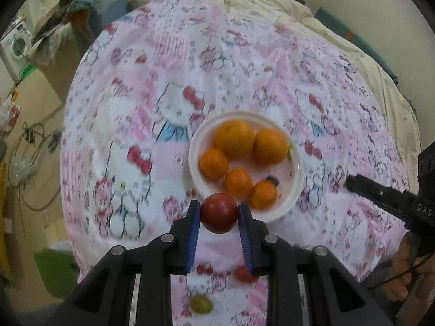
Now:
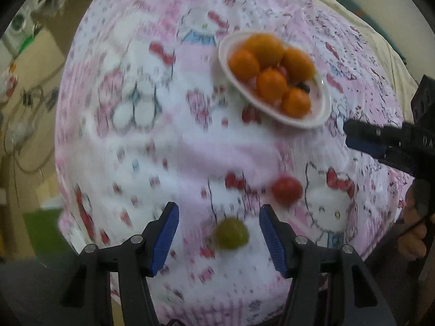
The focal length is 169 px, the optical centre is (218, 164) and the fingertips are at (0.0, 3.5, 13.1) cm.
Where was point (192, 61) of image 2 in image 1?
[166, 166]
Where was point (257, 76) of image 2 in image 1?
[225, 175]
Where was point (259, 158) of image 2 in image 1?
[224, 250]
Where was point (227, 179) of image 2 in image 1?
[198, 268]
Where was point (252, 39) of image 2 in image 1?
[222, 129]
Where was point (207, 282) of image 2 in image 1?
out of view
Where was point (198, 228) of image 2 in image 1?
[178, 300]
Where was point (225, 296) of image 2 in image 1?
out of view
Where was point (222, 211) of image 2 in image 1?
[195, 290]
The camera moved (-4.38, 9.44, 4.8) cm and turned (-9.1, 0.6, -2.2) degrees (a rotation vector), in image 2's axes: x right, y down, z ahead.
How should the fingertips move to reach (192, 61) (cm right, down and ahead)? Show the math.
Same point in image 1: (166, 166)
Lens distortion: too large to triangulate
Depth by eye ≈ 18.8 cm
Right of the camera ≈ -3.4 cm
Down from the camera ≈ -13.3 cm
Offset = (right, down, depth) − fingertips = (-3.4, -13.3, 18.8) − (0.0, 3.5, 13.1) = (-3.4, -16.8, 5.7) cm
Between the fingers? no
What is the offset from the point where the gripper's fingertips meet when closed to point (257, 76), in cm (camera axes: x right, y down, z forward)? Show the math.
Same point in image 1: (225, 175)
Lens distortion: too large to triangulate
Depth by eye ≈ 19.8 cm
Right of the camera ≈ 5.1 cm
Down from the camera ≈ -11.7 cm
Offset = (right, down, depth) − fingertips = (5.1, -11.7, 19.8) − (0.0, 3.5, 13.1) = (5.1, -15.2, 6.7) cm
Between the fingers? no
